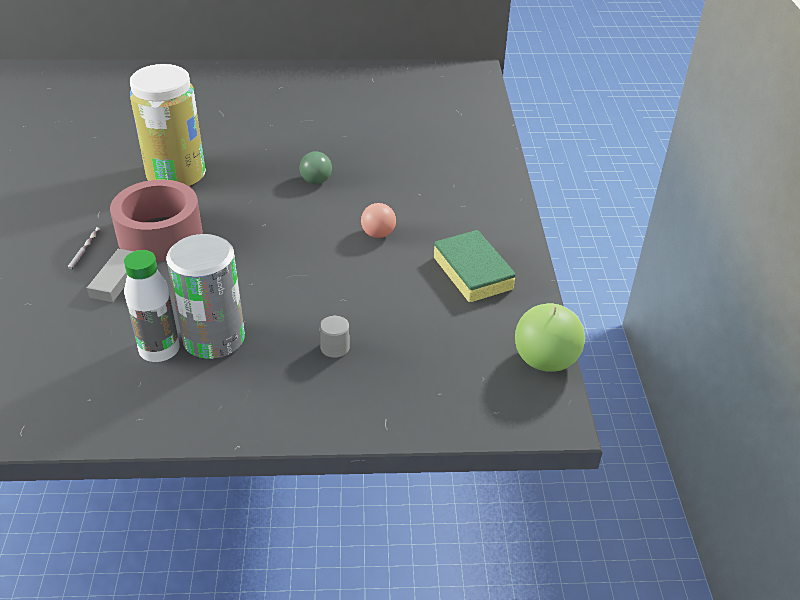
> Would you say the block at (110, 278) sits under 50 in away from the camera?
yes
> please estimate depth for the cylinder at (334, 336)
The z-distance from the camera to the cylinder at (334, 336) is 36.5 in.
> Can you tell how much farther the camera is from the spot at pixel (107, 259) than from the spot at pixel (183, 248)?
Subtracting the depth of the spot at pixel (183, 248) from that of the spot at pixel (107, 259) gives 6.9 in.
> The ball at (315, 167) is how far from the camera?
The z-distance from the camera to the ball at (315, 167) is 45.7 in.
> Work out which of the spot at pixel (209, 534) and the spot at pixel (162, 114) is closer to the camera.
Checking the spot at pixel (209, 534) against the spot at pixel (162, 114), the one with less depth is the spot at pixel (162, 114).
> Depth to the spot at pixel (196, 71), please.
The spot at pixel (196, 71) is at a depth of 55.9 in.
